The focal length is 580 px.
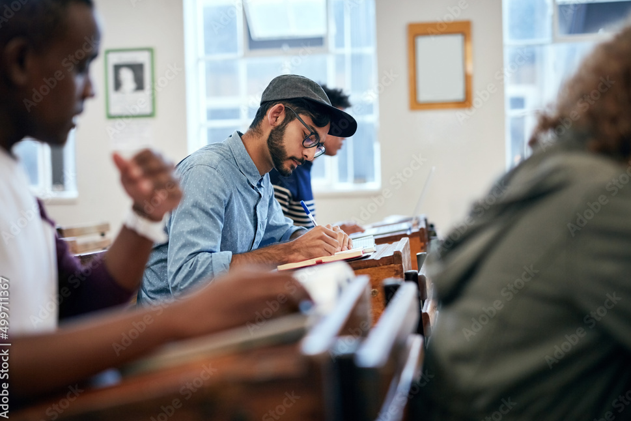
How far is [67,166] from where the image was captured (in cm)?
564

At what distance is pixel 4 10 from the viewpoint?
28.2 inches

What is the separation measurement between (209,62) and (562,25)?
10.7ft

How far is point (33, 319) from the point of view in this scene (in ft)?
2.60

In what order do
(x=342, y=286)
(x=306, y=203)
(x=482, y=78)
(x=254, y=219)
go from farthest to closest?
(x=482, y=78)
(x=306, y=203)
(x=254, y=219)
(x=342, y=286)

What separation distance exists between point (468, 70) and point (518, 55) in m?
0.56

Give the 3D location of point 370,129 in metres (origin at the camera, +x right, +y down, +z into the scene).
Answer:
(0.51, -0.75, 5.34)

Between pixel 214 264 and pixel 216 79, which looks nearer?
pixel 214 264

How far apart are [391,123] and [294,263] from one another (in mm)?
3732

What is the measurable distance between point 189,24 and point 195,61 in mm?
337

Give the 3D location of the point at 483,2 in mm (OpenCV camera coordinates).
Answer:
(1462, -1806, 5010)

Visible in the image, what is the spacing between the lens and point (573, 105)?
781 mm

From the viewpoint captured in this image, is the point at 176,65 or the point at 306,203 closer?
the point at 306,203

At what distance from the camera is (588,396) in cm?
71

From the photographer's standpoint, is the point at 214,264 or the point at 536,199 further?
the point at 214,264

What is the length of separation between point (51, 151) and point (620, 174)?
5.85 m

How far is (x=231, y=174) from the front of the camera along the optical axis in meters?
1.80

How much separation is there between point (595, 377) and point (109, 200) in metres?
5.27

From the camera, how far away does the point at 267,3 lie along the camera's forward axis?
17.5 feet

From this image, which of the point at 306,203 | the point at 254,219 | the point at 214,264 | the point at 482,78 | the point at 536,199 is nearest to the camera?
the point at 536,199

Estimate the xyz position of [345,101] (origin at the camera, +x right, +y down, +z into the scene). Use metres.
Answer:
(0.17, -0.60, 3.18)

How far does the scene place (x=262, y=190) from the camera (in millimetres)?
1980

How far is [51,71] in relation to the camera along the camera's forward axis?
0.75m
